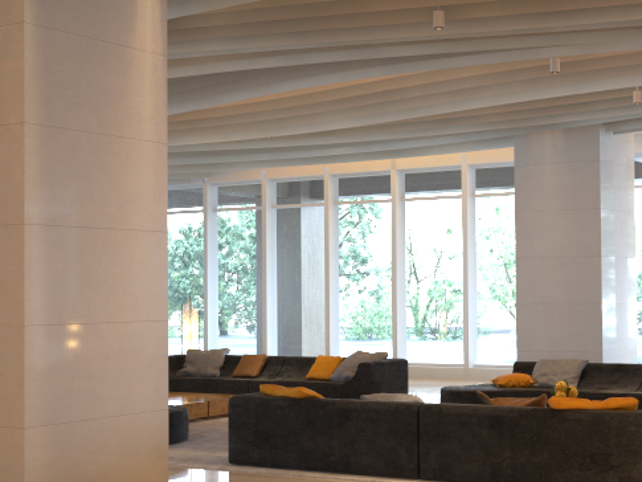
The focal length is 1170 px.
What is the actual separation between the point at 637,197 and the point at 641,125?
9.93ft

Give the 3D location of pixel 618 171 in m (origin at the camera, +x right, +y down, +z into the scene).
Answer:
(4.01, -0.94, 15.51)

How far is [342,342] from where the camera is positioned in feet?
67.4

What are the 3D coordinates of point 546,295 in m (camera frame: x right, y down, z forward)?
(2.98, 0.73, 15.38)

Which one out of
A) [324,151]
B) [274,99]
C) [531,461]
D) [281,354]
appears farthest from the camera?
[281,354]

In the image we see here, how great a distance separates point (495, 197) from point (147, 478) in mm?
11560

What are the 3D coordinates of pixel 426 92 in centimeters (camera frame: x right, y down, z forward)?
(120, -168, 1325)

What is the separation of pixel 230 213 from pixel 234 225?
244 mm

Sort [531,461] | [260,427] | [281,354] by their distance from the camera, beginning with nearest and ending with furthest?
1. [531,461]
2. [260,427]
3. [281,354]

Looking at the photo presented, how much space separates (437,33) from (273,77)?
122 inches

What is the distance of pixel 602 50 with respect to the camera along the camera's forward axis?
32.9ft

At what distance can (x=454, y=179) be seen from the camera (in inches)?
760

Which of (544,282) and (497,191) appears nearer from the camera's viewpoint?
(544,282)

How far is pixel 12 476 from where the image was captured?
749cm

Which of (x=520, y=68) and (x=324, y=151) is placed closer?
(x=520, y=68)

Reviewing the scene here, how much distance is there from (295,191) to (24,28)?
1377 cm

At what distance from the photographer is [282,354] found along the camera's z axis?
69.9ft

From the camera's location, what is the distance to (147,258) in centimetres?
834

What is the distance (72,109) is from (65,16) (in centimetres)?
59

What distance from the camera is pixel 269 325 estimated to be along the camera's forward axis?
21.3 meters

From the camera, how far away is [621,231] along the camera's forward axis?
50.9 feet

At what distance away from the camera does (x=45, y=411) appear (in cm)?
758

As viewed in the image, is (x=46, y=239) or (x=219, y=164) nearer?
(x=46, y=239)
